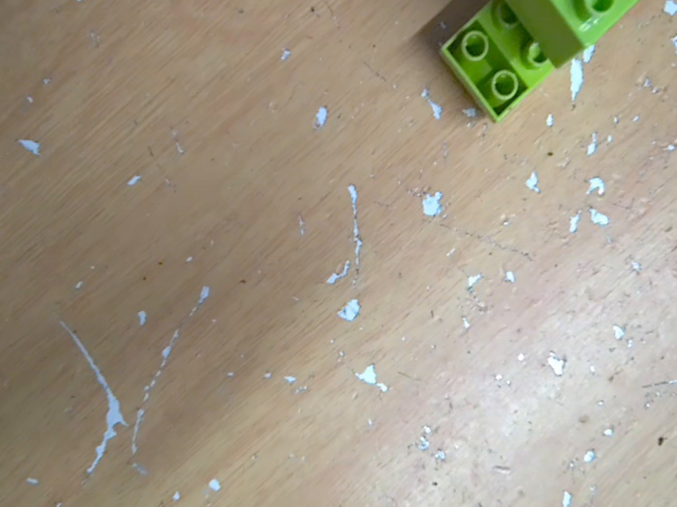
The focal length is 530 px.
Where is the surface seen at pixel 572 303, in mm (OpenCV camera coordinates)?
(94, 19, 214)

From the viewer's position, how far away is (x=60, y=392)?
0.200 m

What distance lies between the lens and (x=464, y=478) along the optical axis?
0.211m

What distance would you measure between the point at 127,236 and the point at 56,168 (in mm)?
34

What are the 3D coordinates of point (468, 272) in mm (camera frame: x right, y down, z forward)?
(52, 8, 211)

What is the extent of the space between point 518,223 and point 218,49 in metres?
0.130

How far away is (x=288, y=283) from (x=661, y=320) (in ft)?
0.498

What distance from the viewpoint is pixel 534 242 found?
8.39 inches

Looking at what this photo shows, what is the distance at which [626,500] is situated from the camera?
0.216 metres

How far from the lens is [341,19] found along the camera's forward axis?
0.208 m

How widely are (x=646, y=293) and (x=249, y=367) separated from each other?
16.2 cm

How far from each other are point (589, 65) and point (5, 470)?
0.883 ft

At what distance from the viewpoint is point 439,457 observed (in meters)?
0.210

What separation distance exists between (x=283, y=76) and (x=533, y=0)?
89mm

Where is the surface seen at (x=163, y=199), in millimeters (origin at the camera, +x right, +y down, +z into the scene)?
(-66, -18, 203)

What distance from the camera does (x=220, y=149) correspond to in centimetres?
20.5

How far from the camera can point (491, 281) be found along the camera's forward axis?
212 mm

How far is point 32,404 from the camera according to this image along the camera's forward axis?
20.0cm
